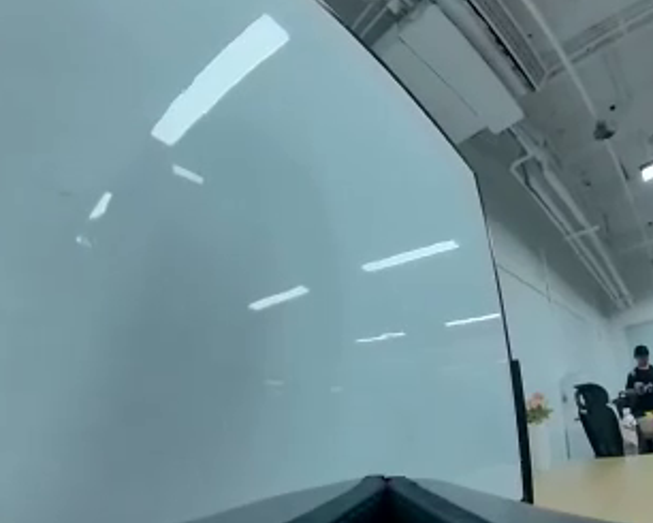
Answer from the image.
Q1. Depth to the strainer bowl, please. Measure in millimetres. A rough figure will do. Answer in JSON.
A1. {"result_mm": null}

Q2. How much distance separates the camera from the desk (millimetres)? A rough figure will do. Answer in JSON.
A2. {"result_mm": 556}

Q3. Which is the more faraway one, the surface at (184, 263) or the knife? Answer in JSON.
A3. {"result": null}

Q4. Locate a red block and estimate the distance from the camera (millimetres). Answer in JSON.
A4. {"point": null, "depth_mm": null}

